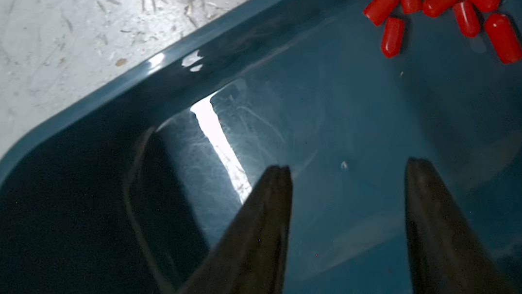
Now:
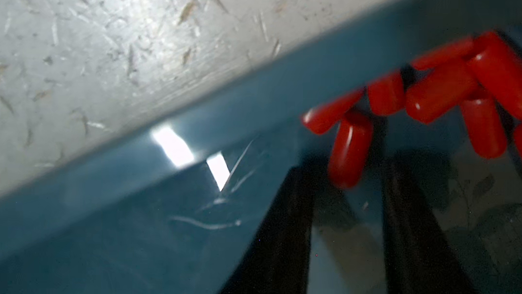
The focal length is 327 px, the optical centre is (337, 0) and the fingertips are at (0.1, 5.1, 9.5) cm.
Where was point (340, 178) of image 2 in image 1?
[387, 50]
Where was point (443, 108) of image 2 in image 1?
[442, 8]
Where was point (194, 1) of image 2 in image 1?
out of view
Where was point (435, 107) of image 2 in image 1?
[439, 7]
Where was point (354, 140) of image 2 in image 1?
[394, 28]
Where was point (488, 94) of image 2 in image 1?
out of view
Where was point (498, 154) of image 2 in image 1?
[474, 34]
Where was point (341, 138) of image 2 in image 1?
[385, 29]
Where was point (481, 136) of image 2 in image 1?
[465, 23]
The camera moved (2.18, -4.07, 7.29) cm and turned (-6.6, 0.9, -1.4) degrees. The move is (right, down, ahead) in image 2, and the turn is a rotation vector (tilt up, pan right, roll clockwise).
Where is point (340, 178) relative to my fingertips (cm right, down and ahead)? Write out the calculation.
Same point in image 1: (387, 50)
Lens distortion: small
Corrected for the turn = (387, 50) rotated by (6.6, -0.9, 1.4) degrees = (380, 13)
Disparity in y = 13 - 178 = -165 px
Pixels from centre = 13 - 0 = 13 px
Depth = (focal length · move down - pixels from centre · move ahead) / disparity = (327 · (-4.07) - 13 · 7.29) / (-165) = (-1330.89 - 94.77) / (-165) = -1425.66 / (-165) = 8.6 cm
Right of the camera ≈ 0.1 cm
Down from the camera ≈ 4.4 cm
From the fingertips = (right, down, depth) - fingertips = (0.1, 4.4, 8.6) - (0.1, 5.1, 9.5) = (0.0, -0.7, -0.9) cm
Between the fingers? maybe
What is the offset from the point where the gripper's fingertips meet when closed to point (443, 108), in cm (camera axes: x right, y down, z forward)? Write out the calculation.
Same point in image 1: (442, 8)
Lens distortion: small
Corrected for the turn = (442, 8) rotated by (6.6, -0.9, 1.4) degrees = (437, -27)
Disparity in y = -27 - 108 = -135 px
Pixels from centre = -27 - 0 = -27 px
Depth = (focal length · move down - pixels from centre · move ahead) / disparity = (327 · (-4.07) - (-27) · 7.29) / (-135) = (-1330.89 - (-196.83)) / (-135) = -1134.06 / (-135) = 8.4 cm
Right of the camera ≈ 2.7 cm
Down from the camera ≈ 2.6 cm
From the fingertips = (right, down, depth) - fingertips = (2.7, 2.6, 8.4) - (0.1, 5.1, 9.5) = (2.6, -2.5, -1.1) cm
Between the fingers? no
